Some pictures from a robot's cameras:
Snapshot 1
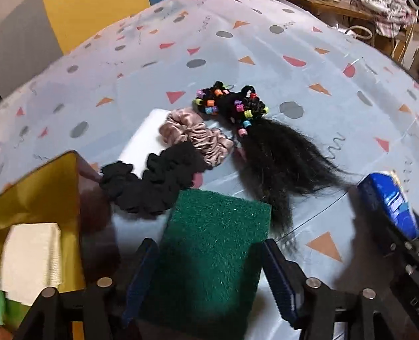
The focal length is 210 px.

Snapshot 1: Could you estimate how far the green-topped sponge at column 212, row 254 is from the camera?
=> ~12.0 cm
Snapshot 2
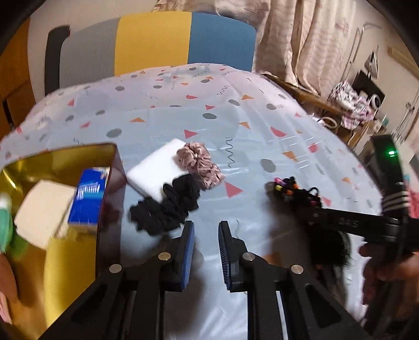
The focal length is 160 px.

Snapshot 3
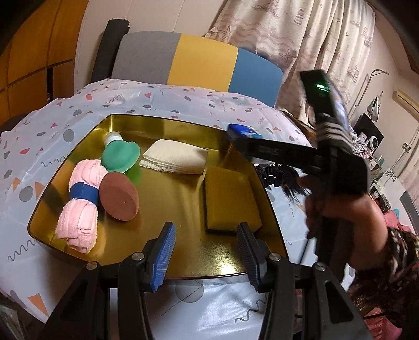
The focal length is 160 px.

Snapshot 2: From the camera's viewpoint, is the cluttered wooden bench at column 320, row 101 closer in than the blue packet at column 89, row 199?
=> no
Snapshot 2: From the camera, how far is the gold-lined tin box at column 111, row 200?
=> ~12.7 cm
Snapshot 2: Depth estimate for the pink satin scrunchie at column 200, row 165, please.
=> ~18.6 cm
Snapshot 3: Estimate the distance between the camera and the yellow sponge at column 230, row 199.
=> ~21.1 cm
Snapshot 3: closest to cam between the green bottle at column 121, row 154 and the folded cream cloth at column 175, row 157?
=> the green bottle
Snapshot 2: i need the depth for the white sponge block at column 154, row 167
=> ~19.0 cm
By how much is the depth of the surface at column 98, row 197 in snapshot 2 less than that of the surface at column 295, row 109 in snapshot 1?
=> 8.9 cm
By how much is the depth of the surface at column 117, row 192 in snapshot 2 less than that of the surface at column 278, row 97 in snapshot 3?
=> 100.3 cm
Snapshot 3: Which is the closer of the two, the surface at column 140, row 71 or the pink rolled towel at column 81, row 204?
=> the pink rolled towel at column 81, row 204
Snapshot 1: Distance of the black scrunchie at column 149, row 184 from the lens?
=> ~14.4 cm
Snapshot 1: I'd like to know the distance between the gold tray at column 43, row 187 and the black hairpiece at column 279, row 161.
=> ~23.0 cm
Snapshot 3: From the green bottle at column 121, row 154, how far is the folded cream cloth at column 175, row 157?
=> ~9.0 cm
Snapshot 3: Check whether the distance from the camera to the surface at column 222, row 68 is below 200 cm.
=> yes
